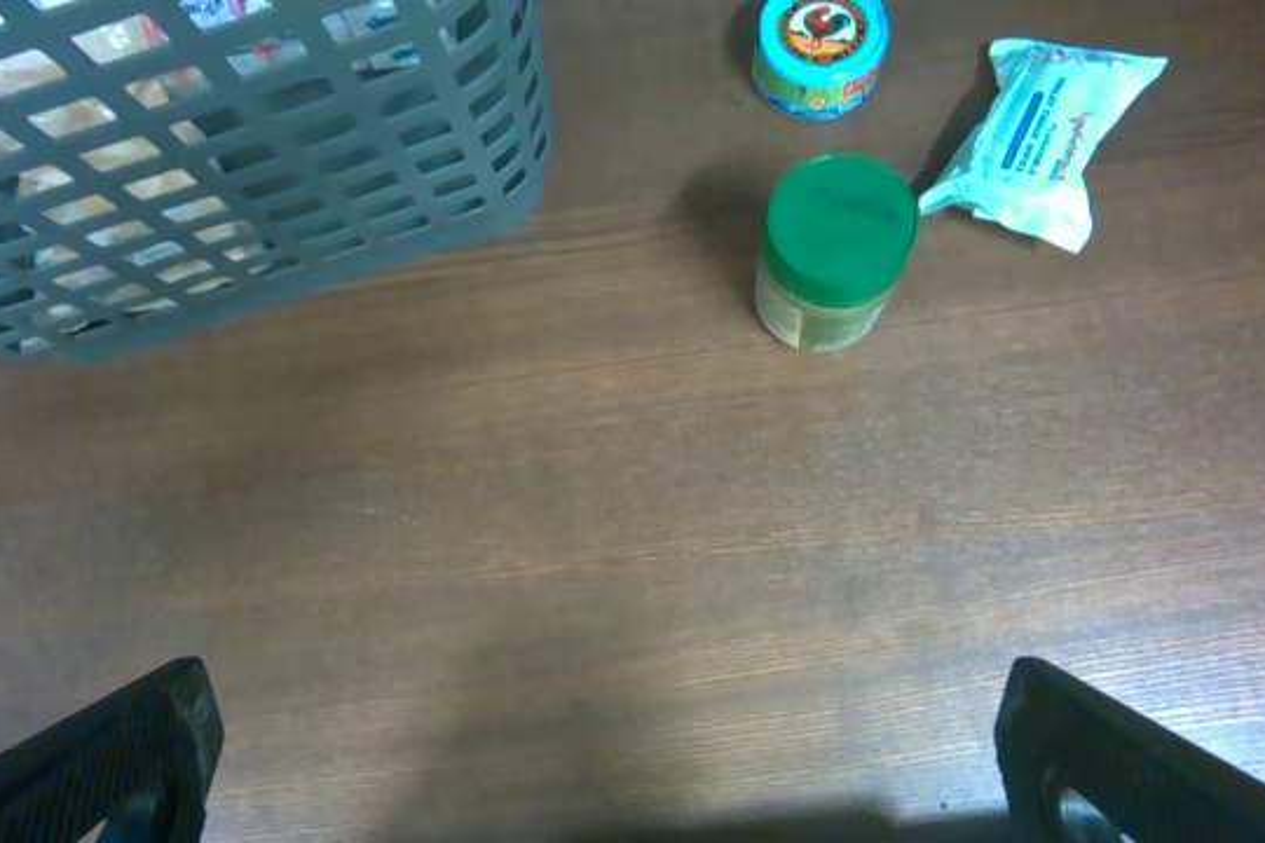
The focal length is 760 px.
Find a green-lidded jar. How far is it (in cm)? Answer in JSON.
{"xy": [844, 218], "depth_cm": 33.6}
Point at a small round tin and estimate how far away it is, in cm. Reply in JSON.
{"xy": [823, 36], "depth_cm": 42.5}
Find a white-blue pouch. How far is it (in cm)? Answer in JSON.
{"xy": [1069, 85], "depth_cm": 39.7}
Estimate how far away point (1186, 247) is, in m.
0.401
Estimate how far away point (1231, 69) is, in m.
0.426
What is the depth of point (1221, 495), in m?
0.365
